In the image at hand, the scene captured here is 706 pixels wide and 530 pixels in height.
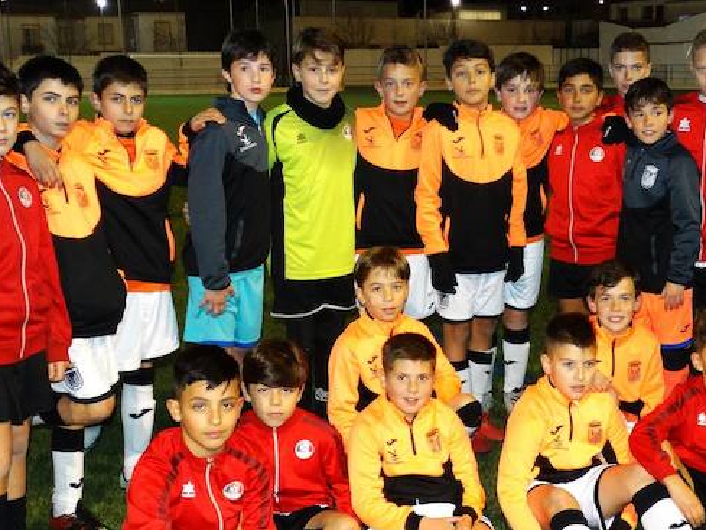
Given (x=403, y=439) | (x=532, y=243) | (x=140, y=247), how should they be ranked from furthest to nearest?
1. (x=532, y=243)
2. (x=140, y=247)
3. (x=403, y=439)

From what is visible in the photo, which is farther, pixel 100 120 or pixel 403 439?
pixel 100 120

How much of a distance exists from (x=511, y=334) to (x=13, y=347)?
3.10m

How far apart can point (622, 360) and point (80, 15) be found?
1689 inches

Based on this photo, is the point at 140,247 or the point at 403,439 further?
the point at 140,247

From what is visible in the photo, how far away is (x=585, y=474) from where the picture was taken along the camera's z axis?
4080 mm

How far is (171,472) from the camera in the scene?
348 cm

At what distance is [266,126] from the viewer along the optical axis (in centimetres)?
507

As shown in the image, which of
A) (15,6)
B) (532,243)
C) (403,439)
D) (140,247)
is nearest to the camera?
(403,439)

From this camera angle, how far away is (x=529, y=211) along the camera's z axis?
5.64 metres

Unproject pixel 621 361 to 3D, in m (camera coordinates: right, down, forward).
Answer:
(1.31, 0.47, 4.60)

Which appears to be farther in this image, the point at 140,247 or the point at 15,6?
the point at 15,6

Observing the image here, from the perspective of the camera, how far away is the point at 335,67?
4960 millimetres

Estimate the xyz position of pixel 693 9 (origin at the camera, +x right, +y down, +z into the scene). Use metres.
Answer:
(21.32, -16.04, 59.51)

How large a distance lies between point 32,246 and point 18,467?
906 mm

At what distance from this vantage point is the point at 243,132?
4.82m

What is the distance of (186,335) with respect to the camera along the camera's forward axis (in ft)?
16.5

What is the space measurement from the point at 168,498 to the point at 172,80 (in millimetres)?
44302

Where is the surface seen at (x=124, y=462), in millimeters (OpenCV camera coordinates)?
(-1153, 1012, 5031)

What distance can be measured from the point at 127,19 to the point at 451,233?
43482 millimetres

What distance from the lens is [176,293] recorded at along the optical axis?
9.41m

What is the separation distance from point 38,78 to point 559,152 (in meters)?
2.80

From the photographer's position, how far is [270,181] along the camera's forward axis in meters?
5.09
